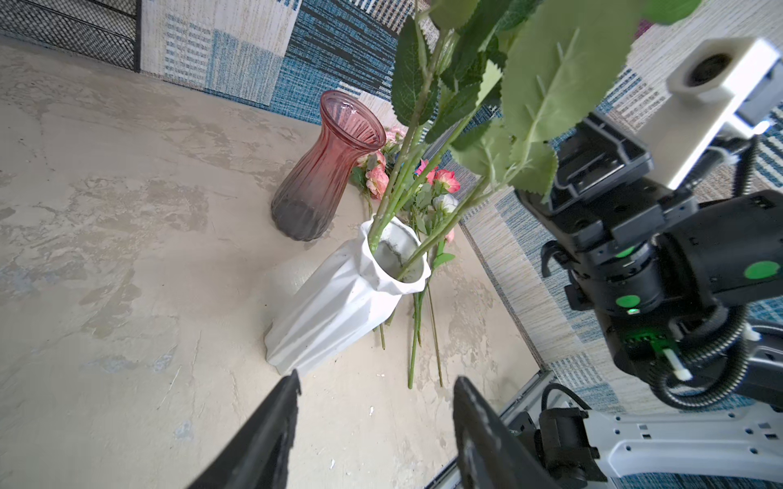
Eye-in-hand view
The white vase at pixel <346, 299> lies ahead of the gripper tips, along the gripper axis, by 12 centimeters.
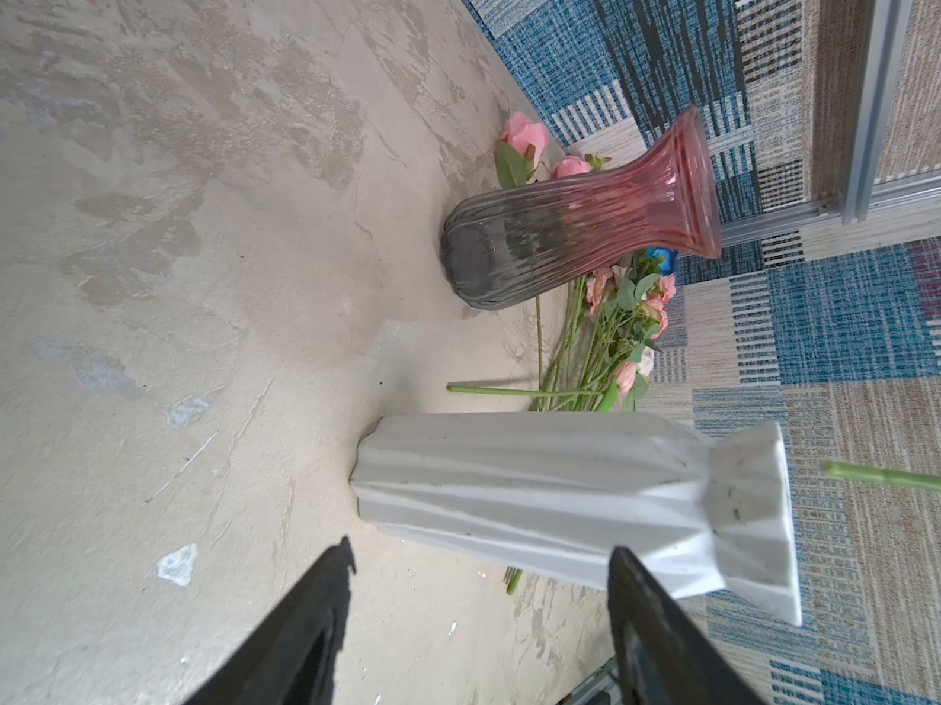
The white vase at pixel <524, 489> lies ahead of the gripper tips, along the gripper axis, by 8 centimeters.
